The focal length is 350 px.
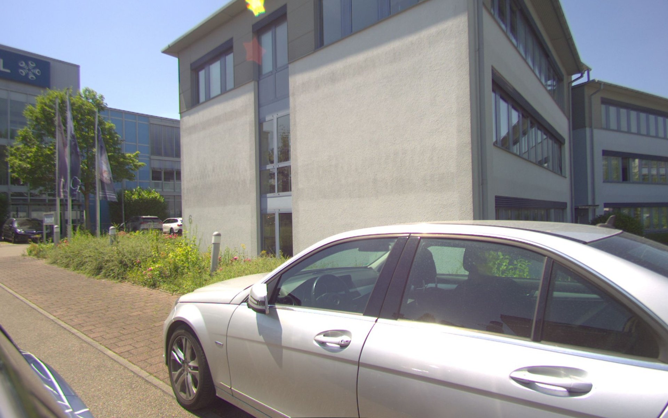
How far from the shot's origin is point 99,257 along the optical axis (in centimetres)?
905

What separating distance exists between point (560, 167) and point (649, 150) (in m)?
11.4

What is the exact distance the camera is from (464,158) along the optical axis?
24.6 ft

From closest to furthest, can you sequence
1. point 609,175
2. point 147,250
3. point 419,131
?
point 419,131
point 147,250
point 609,175

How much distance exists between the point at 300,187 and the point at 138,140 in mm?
31032

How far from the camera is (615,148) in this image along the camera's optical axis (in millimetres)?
21847

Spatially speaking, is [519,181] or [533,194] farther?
[533,194]

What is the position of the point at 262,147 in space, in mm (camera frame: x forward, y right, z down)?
(12715, -2433, -2137)

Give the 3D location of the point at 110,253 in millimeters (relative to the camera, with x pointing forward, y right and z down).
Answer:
(9031, -5677, 1141)

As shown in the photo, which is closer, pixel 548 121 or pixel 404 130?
pixel 404 130

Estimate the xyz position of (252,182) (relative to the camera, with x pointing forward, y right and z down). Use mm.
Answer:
(12550, -2779, -893)

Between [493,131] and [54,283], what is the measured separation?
35.7ft

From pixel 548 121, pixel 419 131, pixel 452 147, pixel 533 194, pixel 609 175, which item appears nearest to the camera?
pixel 452 147

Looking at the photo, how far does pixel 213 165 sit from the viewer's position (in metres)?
14.3

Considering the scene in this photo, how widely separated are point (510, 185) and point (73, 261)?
1237 centimetres

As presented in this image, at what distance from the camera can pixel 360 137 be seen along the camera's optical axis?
9.35 meters

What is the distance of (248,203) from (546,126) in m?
12.7

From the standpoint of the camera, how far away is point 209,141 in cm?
1448

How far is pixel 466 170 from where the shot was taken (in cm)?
745

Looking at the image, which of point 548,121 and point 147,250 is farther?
point 548,121

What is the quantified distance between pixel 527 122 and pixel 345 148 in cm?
715

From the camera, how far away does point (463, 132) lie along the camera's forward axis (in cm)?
751

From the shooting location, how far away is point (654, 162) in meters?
24.1
